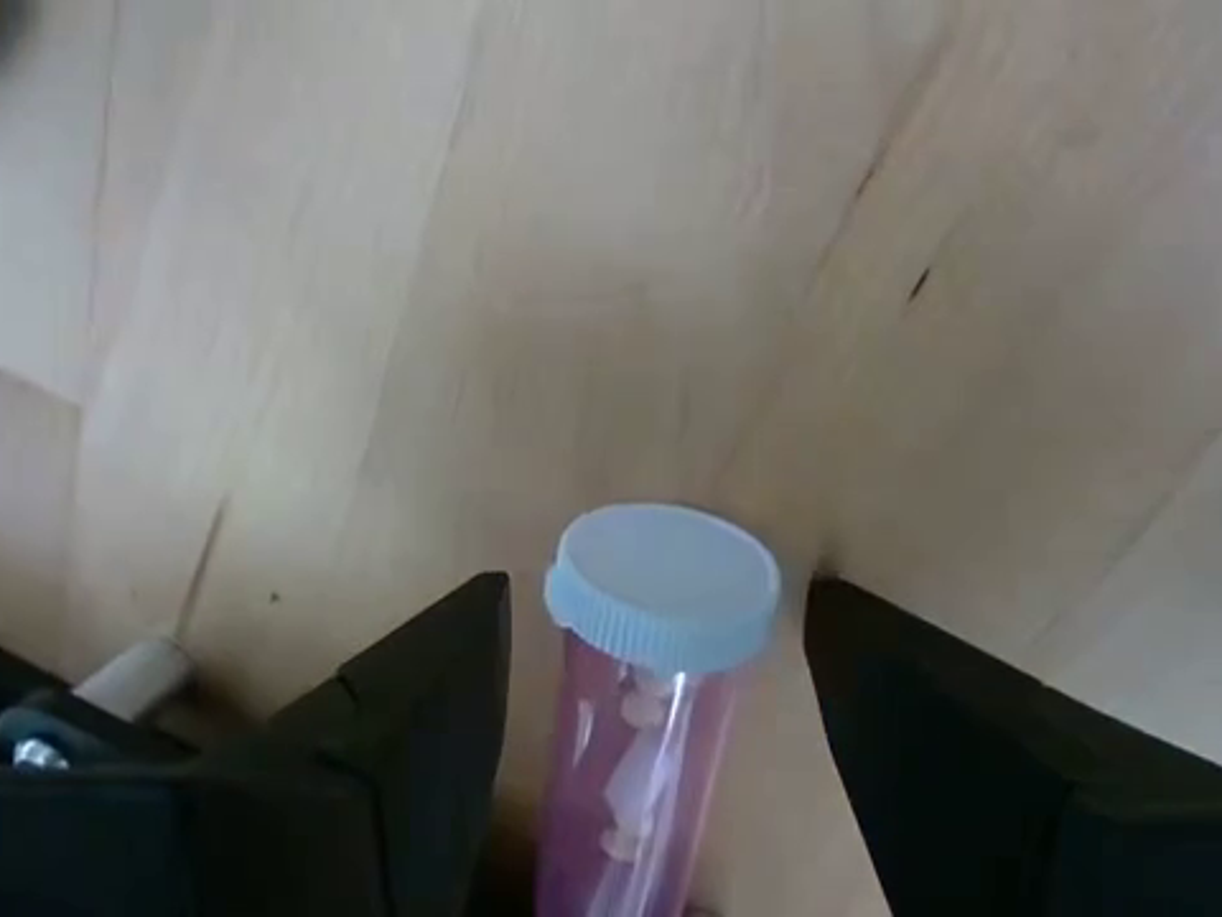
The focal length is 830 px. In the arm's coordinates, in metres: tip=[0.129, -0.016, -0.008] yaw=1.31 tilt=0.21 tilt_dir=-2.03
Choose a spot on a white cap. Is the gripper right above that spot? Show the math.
White cap: at (663, 576)
Where the gripper would land: (657, 609)
Gap right in the picture ≈ 0.002 m
Gap up in the picture ≈ 0.008 m
Picture right, in the arm's axes = (cos(yaw), sin(yaw)) = (cos(1.31), sin(1.31)) = (0.258, 0.966)
Picture up, in the arm's axes = (-sin(yaw), cos(yaw)) = (-0.966, 0.258)
Move = gap right · picture right + gap up · picture up = 0.002 · (0.258, 0.966) + 0.008 · (-0.966, 0.258) = (-0.007, 0.004) m
Goal = tip + move = (0.129, -0.016) + (-0.007, 0.004) = (0.122, -0.012) m
Length of the move = √((-0.007)² + 0.004²) = 0.008 m
Lined up (within 0.02 m)? 0.008 < 0.02, so yes
